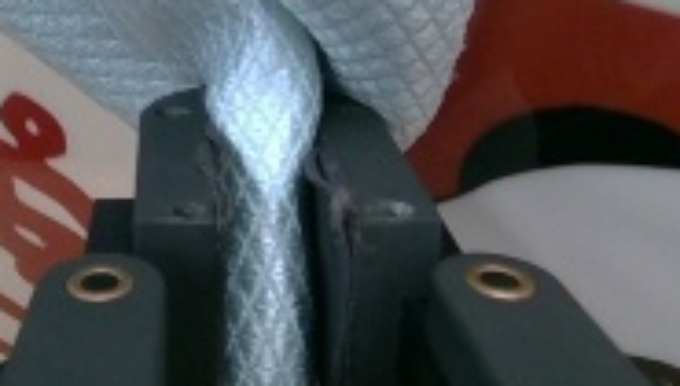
**Question:** Which of the spot at pixel (42, 137) or the spot at pixel (442, 119) is the shorter distance from the camera?
**Answer:** the spot at pixel (442, 119)

**Question:** So how far away from us is the spot at pixel (490, 112) in this picture? Give it in centimetres. Roughly is fine.
**Answer:** about 8 cm

**Question:** What's the depth to the spot at pixel (417, 369)? Give it in centimetres. Roughly is fine.
**Answer:** about 8 cm

**Question:** Tell me the distance from the camera to the spot at pixel (564, 152). Give it in centimetres. Roughly is fine.
**Answer:** about 10 cm

